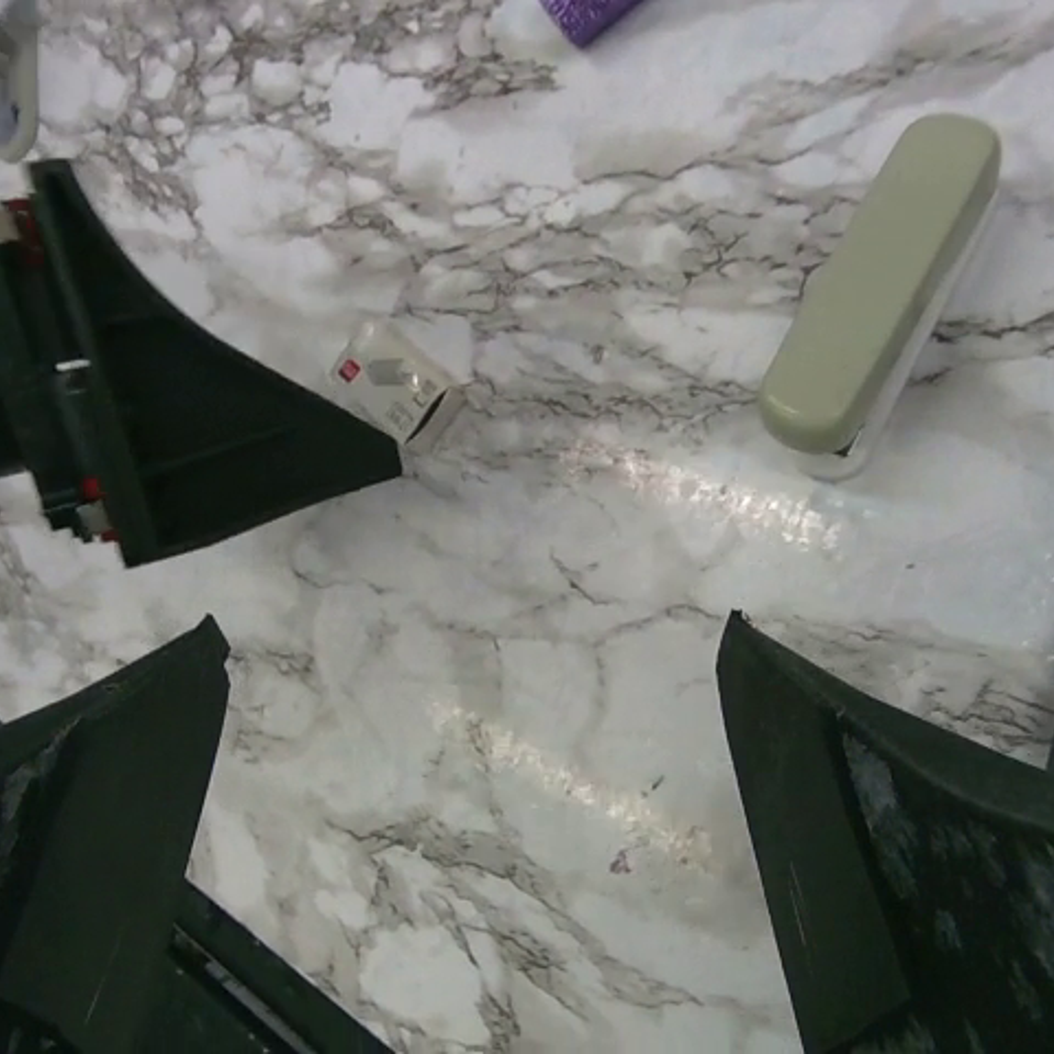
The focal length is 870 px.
est. length of the stapler @ x=875, y=301 (mm)	105
measured depth of the stapler @ x=875, y=301 (mm)	236
